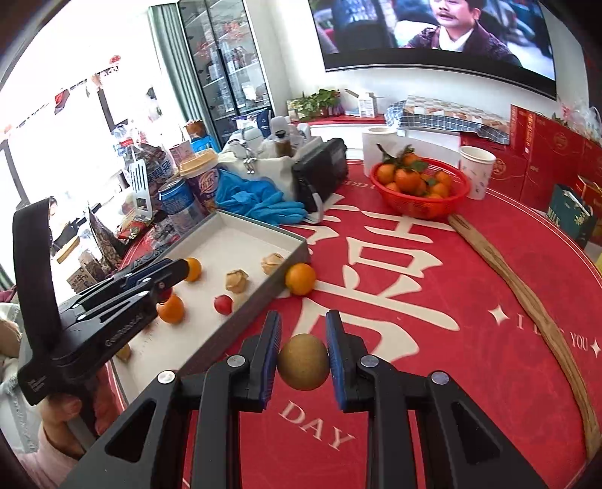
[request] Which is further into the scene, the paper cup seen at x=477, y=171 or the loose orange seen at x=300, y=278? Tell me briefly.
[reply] The paper cup is farther.
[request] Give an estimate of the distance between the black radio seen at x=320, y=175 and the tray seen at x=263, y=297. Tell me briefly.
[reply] That's roughly 0.229 meters.
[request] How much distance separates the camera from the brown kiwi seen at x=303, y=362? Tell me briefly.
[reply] Roughly 0.095 meters.
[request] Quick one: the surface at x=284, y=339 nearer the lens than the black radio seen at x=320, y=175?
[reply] yes
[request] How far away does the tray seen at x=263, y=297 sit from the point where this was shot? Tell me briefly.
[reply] Roughly 0.249 meters from the viewpoint.
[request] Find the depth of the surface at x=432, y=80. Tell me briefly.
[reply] Looks like 1.127 meters.
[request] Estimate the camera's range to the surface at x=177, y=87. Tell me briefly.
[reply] The depth is 1.694 meters.
